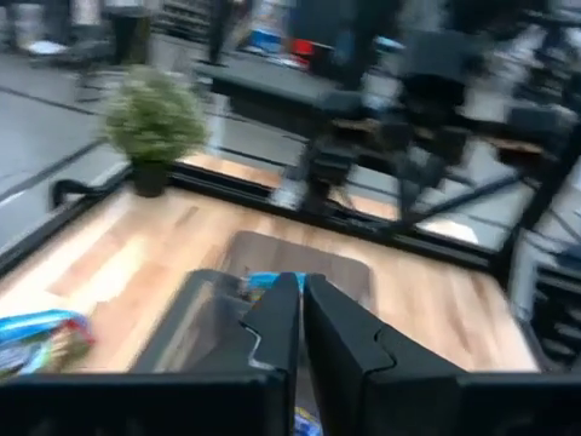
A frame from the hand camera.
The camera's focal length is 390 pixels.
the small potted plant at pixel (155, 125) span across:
0.137 metres.
